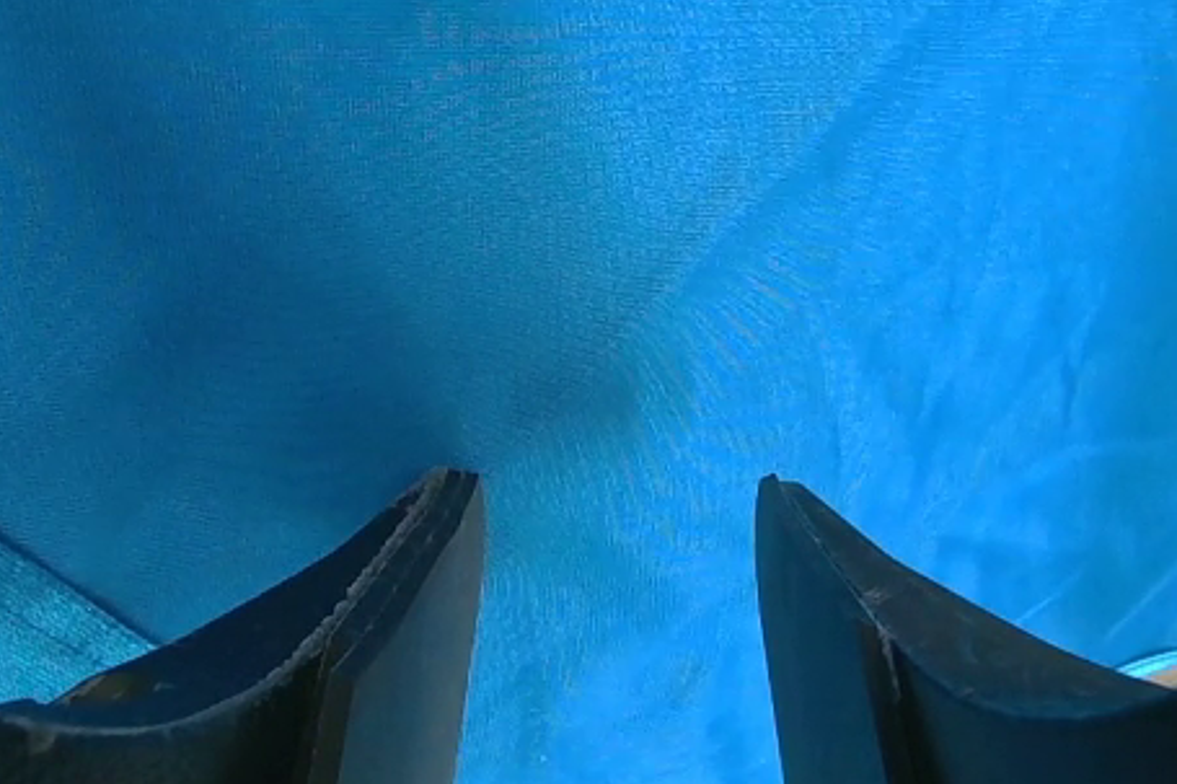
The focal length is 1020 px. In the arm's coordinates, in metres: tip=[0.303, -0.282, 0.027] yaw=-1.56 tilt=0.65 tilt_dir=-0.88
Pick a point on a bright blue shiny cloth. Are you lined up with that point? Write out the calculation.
Bright blue shiny cloth: at (935, 135)
Where the gripper would land if lowered vertically: (572, 460)
Gap right in the image ≈ 0.067 m
Gap up in the image ≈ 0.043 m
Image right, in the arm's axes = (cos(yaw), sin(yaw)) = (cos(-1.56), sin(-1.56)) = (0.011, -1.000)
Image up, in the arm's axes = (-sin(yaw), cos(yaw)) = (1.000, 0.011)
Move = gap right * image right + gap up * image up = 0.067 * (0.011, -1.000) + 0.043 * (1.000, 0.011) = (0.044, -0.067) m
Target = tip + move = (0.303, -0.282) + (0.044, -0.067) = (0.347, -0.349) m
Distance to move = sqrt(0.044^2 + (-0.067)^2) = 0.080 m
Lined up (within 0.02 m)? 0.080 >= 0.02, so no
